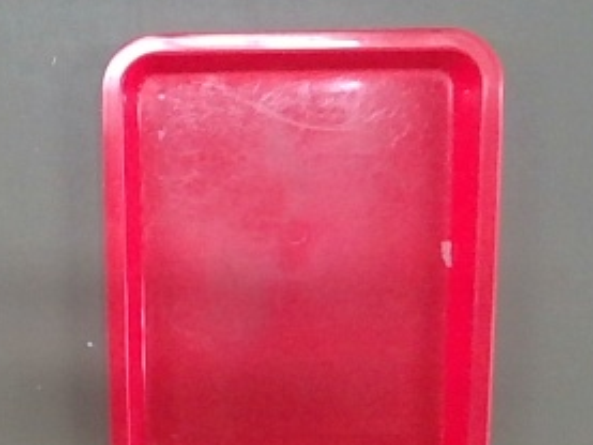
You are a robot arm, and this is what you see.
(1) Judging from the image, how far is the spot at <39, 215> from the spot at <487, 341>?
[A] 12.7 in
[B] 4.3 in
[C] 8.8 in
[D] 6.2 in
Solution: A
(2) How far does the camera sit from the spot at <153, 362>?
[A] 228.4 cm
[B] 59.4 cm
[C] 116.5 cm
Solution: B
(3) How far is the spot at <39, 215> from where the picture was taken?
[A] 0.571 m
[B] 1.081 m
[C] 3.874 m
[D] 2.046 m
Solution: A
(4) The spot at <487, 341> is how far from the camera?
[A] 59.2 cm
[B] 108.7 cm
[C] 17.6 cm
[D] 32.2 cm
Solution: A
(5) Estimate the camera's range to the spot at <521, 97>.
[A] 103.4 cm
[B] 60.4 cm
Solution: B
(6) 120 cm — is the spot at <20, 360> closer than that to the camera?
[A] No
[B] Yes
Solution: B
